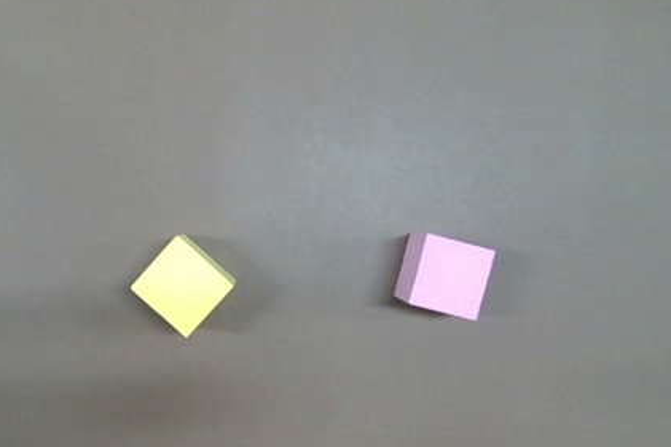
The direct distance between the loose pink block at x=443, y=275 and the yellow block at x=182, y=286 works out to 0.216 m.
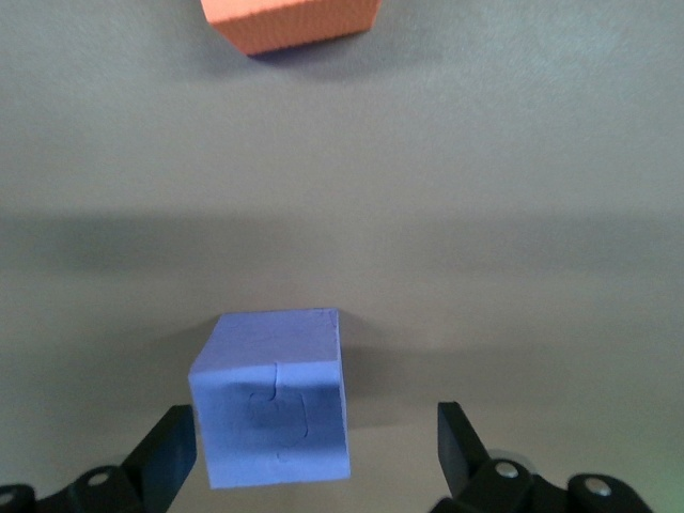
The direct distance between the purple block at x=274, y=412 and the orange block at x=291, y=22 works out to 0.149 m.
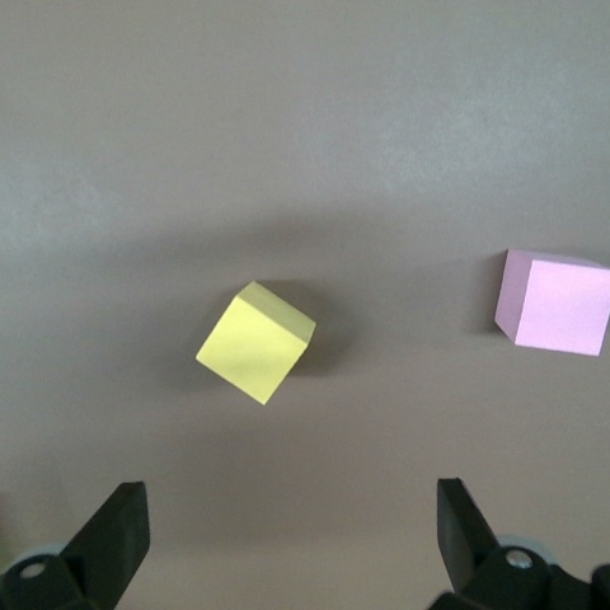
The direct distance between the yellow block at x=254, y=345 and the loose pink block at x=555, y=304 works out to 0.212 m.
